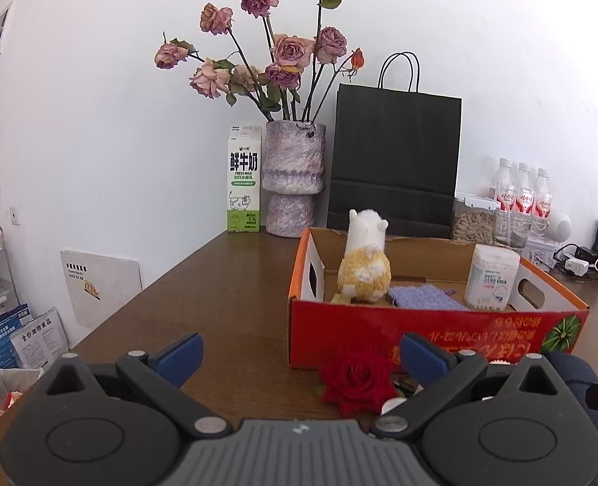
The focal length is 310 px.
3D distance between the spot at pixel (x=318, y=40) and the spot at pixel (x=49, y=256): 122 cm
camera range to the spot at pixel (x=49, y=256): 95 cm
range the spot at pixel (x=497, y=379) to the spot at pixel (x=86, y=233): 113 cm
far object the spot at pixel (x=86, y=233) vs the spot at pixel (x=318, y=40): the spot at pixel (x=86, y=233)
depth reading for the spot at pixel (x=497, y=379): 8 cm
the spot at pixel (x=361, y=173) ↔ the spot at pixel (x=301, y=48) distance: 26 cm
